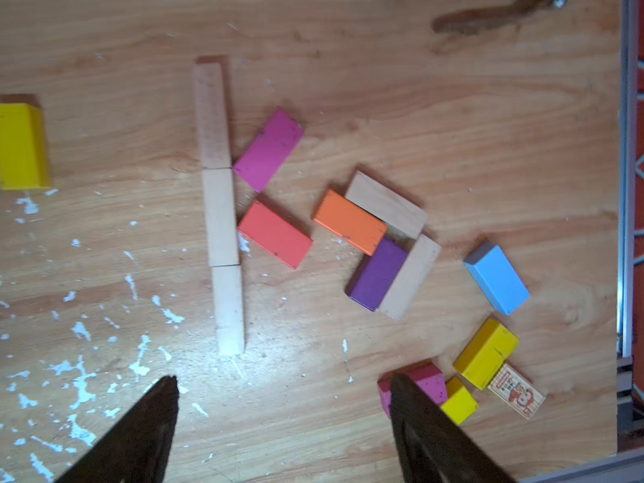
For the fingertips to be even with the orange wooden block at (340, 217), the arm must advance fifteen centimetres.
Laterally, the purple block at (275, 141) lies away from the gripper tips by one centimetre left.
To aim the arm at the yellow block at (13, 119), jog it twenty-one centimetres left and seven centimetres up.
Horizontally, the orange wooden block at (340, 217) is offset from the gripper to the right.
